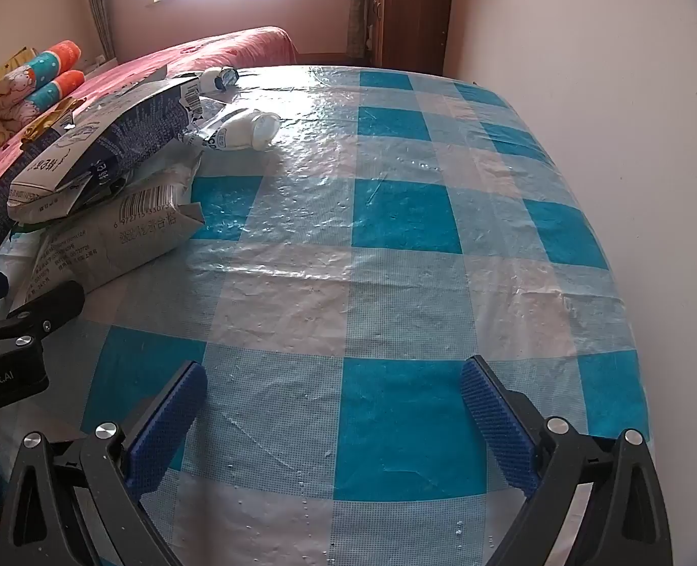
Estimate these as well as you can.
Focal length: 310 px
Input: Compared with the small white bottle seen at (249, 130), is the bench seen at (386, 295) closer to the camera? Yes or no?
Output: Yes.
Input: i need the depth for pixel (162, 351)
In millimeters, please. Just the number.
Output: 115
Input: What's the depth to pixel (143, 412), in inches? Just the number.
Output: 2.8
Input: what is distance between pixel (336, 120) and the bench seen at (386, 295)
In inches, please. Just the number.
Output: 6.6
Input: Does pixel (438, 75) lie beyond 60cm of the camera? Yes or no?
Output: Yes.
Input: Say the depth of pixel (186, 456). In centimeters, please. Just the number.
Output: 9.1
